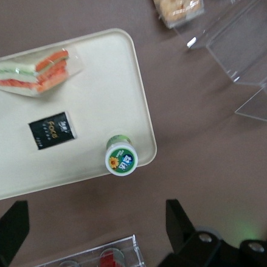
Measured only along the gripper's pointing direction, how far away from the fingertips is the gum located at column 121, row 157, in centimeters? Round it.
23
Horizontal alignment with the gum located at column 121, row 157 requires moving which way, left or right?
right
